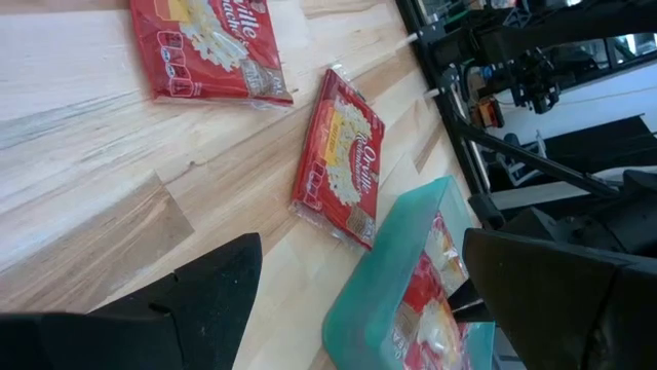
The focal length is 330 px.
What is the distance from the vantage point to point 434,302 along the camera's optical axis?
0.311 metres

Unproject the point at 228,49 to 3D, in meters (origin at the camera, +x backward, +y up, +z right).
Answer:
(-0.225, 0.094, -0.070)

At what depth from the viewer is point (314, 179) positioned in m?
0.283

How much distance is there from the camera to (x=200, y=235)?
201 mm

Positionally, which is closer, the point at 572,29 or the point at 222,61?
the point at 222,61

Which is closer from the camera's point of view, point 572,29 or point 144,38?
point 144,38

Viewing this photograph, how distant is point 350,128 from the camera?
34.5cm

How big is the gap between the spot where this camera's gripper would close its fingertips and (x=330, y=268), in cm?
19.6

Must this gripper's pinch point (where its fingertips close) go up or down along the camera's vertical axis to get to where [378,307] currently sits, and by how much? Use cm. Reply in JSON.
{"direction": "down", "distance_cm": 7.4}

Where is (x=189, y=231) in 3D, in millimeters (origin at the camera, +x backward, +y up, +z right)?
(-195, -26, -84)

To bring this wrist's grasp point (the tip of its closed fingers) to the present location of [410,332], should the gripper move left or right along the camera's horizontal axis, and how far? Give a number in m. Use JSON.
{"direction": "right", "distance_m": 0.053}

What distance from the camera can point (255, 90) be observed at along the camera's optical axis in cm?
23.7

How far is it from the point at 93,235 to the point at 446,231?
326mm

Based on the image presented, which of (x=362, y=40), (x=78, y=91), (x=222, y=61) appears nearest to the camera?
(x=78, y=91)

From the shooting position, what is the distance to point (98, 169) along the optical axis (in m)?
0.163

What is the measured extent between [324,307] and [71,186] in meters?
0.201

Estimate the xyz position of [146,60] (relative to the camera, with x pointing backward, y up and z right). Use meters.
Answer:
(-0.186, 0.072, -0.105)

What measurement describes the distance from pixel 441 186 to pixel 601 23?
330 millimetres

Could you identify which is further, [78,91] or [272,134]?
[272,134]

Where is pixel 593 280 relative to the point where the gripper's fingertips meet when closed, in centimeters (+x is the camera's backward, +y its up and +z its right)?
(4.8, 0.2, 3.9)

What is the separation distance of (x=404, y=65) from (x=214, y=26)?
415 mm

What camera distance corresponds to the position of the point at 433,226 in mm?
343

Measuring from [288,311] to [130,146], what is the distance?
156mm

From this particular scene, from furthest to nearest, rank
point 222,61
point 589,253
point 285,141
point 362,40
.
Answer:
1. point 362,40
2. point 285,141
3. point 222,61
4. point 589,253

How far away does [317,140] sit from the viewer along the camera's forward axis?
0.299m

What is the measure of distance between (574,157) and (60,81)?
387.7cm

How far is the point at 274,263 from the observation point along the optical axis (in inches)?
9.72
